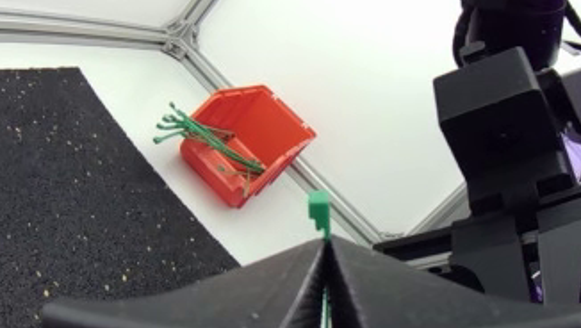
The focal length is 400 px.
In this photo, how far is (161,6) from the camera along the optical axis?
813 millimetres

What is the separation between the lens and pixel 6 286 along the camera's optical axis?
271 millimetres

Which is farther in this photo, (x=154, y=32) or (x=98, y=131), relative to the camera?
(x=154, y=32)

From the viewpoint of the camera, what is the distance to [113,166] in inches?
19.08

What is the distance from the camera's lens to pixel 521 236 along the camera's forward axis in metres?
0.153

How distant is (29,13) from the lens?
520mm

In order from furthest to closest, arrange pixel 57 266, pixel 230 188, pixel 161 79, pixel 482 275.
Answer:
pixel 161 79 > pixel 230 188 > pixel 57 266 > pixel 482 275

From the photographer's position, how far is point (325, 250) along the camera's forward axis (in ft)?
0.328

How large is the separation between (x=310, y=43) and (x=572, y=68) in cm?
68.4

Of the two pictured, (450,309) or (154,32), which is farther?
(154,32)

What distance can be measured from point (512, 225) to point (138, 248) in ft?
1.249

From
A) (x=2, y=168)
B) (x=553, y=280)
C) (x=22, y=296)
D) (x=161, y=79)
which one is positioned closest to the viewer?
(x=553, y=280)

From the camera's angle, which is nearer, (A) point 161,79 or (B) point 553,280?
(B) point 553,280

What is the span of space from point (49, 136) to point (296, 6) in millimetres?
590

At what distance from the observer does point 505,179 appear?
0.157 m

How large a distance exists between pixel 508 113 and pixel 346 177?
0.732m

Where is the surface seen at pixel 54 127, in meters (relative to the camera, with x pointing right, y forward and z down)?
(-0.299, 0.448, -0.041)

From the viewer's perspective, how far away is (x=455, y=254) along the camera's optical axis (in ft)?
0.523

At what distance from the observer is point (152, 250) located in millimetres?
432

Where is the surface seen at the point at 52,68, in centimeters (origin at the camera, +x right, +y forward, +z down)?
(-35.9, 51.9, -13.5)

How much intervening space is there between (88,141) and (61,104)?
0.233 feet

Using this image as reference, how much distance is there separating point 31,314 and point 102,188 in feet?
0.649

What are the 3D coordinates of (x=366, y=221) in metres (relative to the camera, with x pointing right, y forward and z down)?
(0.162, 0.855, 0.126)
